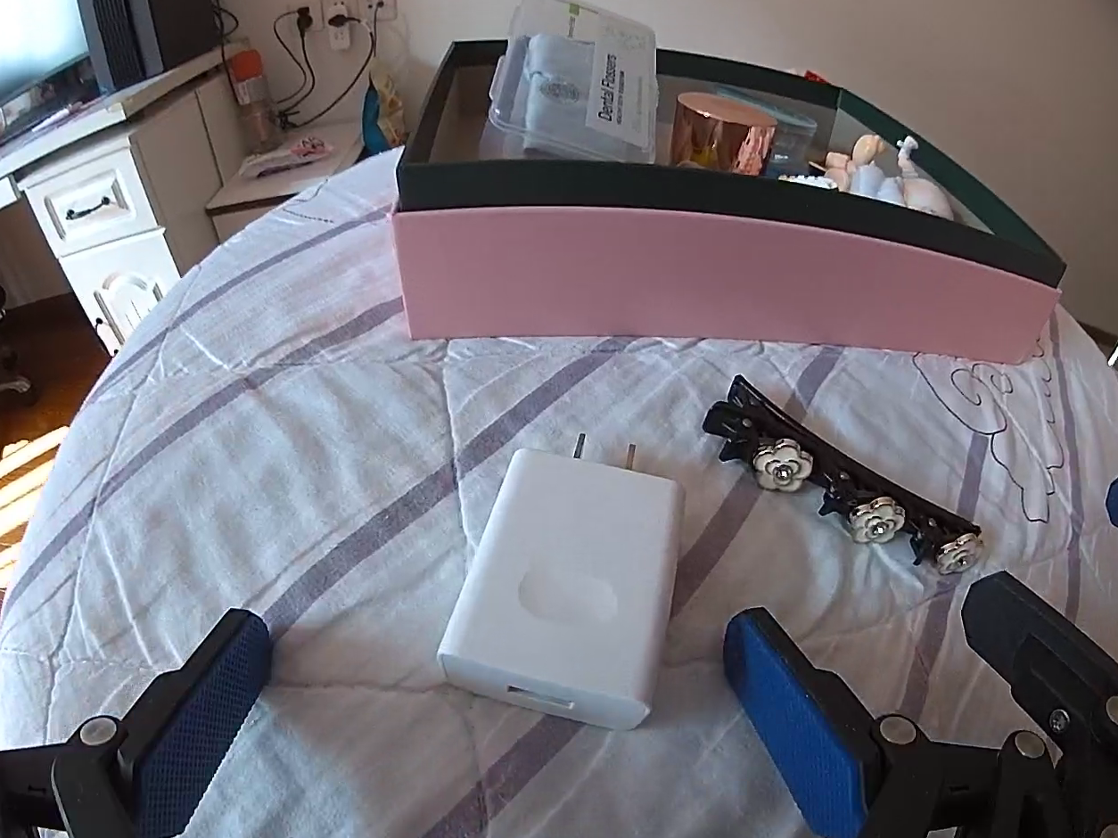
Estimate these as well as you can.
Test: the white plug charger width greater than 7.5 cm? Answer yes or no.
No.

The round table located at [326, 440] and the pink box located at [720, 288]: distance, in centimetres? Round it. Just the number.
13

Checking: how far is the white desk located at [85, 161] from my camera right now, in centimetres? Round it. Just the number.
64

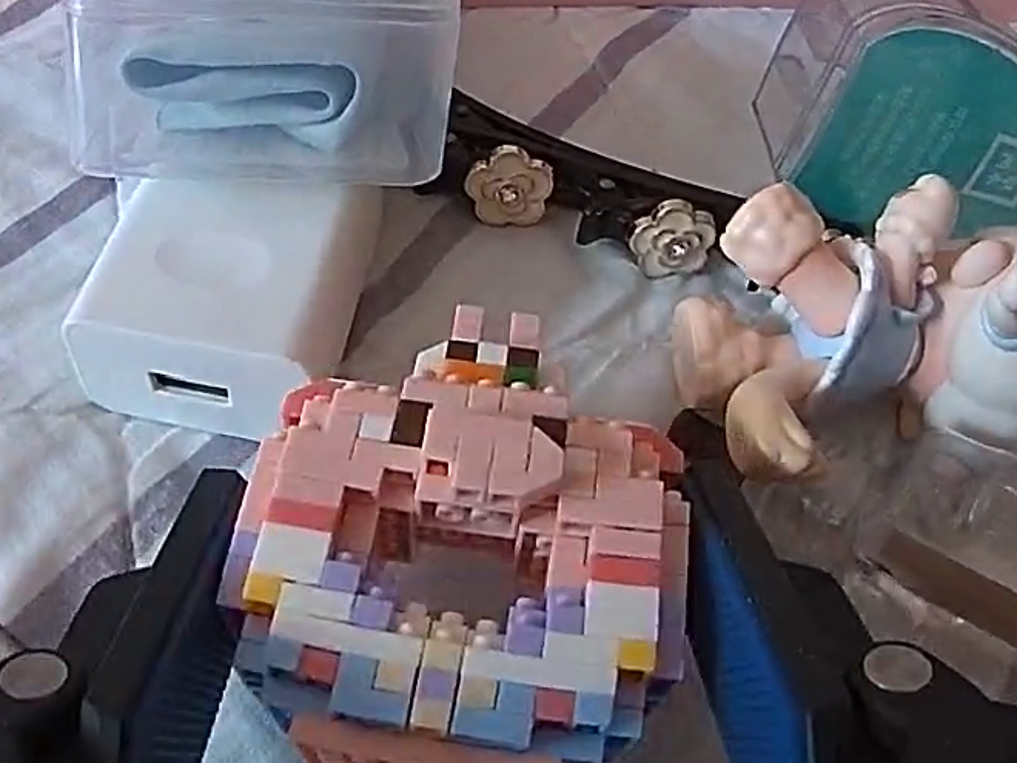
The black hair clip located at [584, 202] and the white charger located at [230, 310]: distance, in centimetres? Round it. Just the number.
7

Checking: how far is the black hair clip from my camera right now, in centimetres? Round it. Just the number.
18

